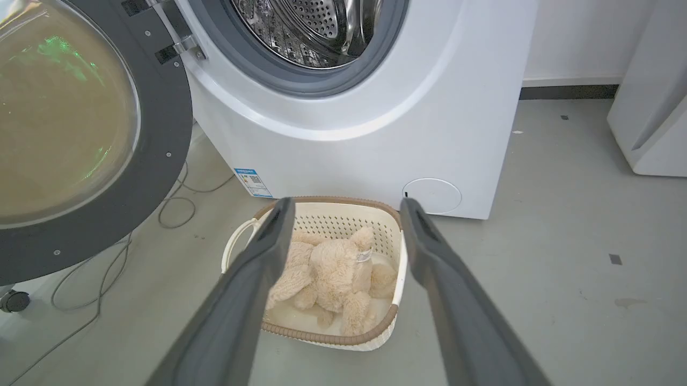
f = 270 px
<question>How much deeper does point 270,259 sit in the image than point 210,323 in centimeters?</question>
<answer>2.3 cm</answer>
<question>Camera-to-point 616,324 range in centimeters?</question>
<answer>39.3 cm</answer>
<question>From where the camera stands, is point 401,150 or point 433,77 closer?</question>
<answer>Point 433,77</answer>
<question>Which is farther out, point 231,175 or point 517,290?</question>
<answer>Point 231,175</answer>
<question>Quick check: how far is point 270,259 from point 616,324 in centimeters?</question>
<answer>58.5 cm</answer>
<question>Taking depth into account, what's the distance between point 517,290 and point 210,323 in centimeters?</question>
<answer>55.3 cm</answer>
